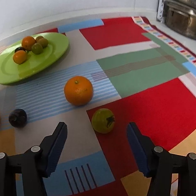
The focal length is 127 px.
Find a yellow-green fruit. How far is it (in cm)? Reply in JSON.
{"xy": [103, 120], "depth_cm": 13.9}
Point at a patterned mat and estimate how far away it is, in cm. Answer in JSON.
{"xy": [146, 103], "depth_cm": 18.0}
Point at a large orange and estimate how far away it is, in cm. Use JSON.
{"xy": [78, 90], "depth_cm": 16.2}
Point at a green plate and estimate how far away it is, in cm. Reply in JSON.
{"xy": [2, 74], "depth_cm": 22.8}
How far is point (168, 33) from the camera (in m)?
0.384
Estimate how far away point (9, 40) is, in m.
0.333
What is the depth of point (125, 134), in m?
0.149
